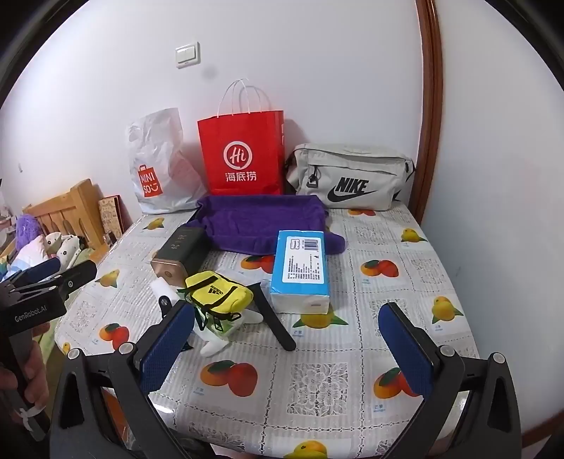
What's the blue tissue pack @ column 300, row 276's width?
Maybe 0.088 m.
Which has the larger depth value, the purple towel @ column 239, row 224 or the blue tissue pack @ column 300, row 276?
The purple towel is the more distant one.
